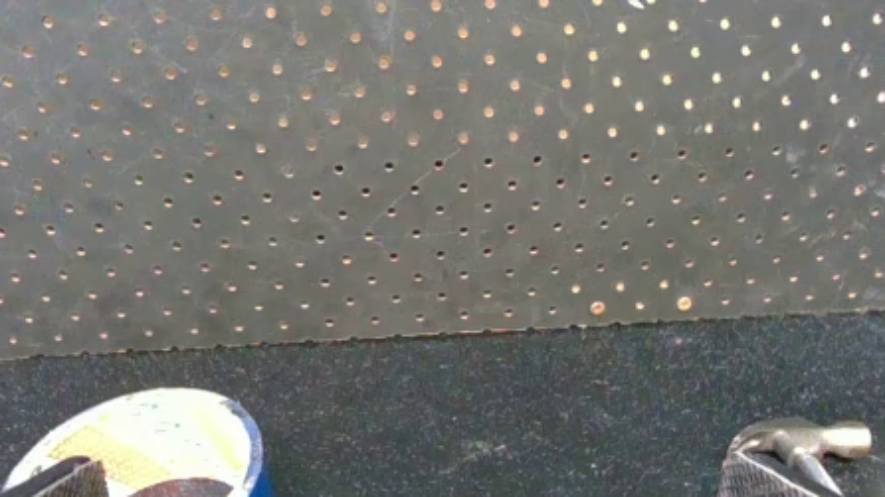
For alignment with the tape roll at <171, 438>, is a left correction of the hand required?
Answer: yep
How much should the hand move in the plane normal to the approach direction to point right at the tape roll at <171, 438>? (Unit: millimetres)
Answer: Move the gripper 111 millimetres left and 127 millimetres down.
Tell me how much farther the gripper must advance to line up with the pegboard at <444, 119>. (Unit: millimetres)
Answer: That'd be 241 millimetres.
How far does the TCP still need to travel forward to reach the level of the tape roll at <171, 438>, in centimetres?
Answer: Something like 13.9 centimetres.
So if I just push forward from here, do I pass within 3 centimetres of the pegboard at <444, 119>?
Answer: yep
